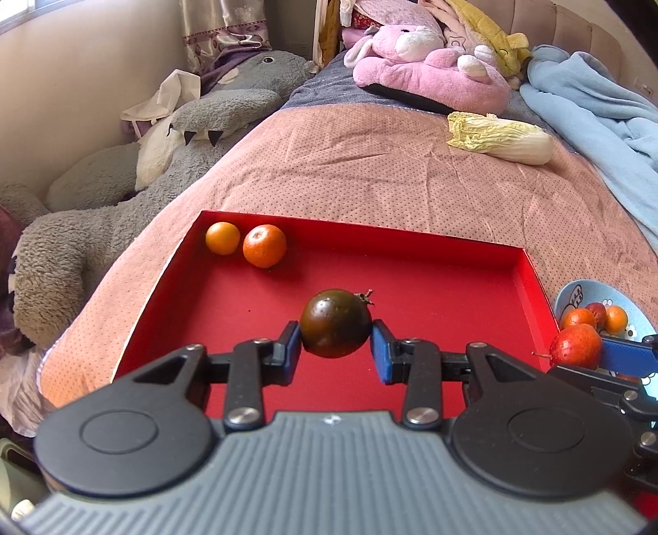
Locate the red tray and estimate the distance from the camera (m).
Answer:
(452, 288), 0.275 m

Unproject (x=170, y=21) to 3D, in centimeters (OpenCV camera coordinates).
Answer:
(-75.5, -107.1, 95.7)

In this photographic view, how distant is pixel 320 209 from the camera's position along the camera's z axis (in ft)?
1.116

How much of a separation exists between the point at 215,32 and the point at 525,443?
65.24 inches

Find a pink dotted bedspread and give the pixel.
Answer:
[370,165]

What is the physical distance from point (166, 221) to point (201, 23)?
4.461ft

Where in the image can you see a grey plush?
(123, 198)

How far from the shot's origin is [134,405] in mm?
55

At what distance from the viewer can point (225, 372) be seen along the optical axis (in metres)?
0.094

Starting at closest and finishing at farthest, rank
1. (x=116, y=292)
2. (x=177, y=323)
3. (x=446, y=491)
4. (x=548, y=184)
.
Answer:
1. (x=446, y=491)
2. (x=177, y=323)
3. (x=116, y=292)
4. (x=548, y=184)

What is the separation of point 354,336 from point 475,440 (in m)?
0.091

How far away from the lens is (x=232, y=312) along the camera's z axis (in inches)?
9.38

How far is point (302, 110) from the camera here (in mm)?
563

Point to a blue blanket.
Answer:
[596, 115]

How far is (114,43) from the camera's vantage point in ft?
2.444

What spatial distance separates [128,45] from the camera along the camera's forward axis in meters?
0.818

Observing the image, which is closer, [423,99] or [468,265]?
[468,265]

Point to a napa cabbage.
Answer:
(502,138)

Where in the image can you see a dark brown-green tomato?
(335,323)

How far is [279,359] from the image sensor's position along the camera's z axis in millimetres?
103

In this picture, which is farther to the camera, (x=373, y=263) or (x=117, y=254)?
(x=117, y=254)

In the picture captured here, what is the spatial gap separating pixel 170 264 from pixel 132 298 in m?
0.071

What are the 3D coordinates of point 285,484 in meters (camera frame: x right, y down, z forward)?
(-0.008, 0.040, 0.041)
